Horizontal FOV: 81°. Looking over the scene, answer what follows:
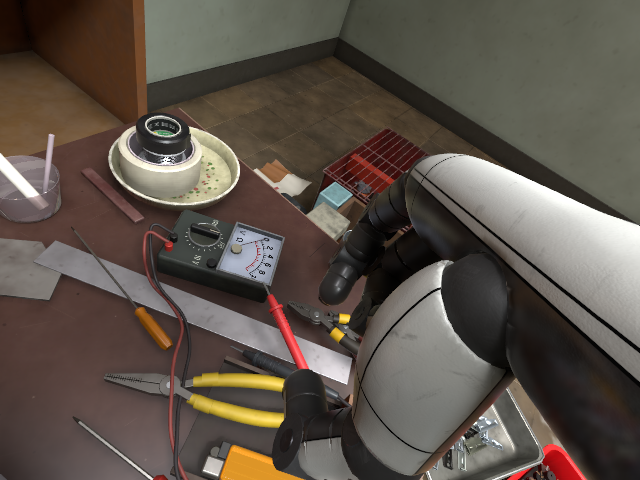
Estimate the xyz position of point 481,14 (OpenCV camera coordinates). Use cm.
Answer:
(70.4, -98.3, 162.6)

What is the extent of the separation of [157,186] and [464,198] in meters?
0.353

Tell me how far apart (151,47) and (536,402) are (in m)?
1.363

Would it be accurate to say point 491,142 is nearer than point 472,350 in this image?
No

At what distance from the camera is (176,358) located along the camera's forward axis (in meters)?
0.310

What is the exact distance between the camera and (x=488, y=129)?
184.2 centimetres

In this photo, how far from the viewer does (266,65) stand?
1657 millimetres

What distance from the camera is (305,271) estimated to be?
41.1 centimetres

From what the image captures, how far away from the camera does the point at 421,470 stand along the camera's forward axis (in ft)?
0.388

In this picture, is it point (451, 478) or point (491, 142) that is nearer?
point (451, 478)

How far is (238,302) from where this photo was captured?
361 millimetres

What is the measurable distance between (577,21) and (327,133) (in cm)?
106.8

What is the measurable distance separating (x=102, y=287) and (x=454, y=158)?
31.0cm

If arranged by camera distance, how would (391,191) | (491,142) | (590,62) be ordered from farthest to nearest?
1. (491,142)
2. (590,62)
3. (391,191)

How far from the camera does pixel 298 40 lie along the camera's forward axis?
1.753 m

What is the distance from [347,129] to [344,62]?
0.674 meters

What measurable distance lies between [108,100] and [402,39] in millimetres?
1531

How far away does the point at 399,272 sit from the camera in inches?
8.44

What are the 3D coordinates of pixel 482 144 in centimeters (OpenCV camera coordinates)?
(82.1, -48.2, 188.3)

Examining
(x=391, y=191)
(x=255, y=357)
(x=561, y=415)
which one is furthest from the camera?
(x=255, y=357)

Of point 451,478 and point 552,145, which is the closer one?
point 451,478

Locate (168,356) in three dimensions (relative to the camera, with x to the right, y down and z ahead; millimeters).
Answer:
(-126, 97, 309)

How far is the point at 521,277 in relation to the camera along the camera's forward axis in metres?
0.088
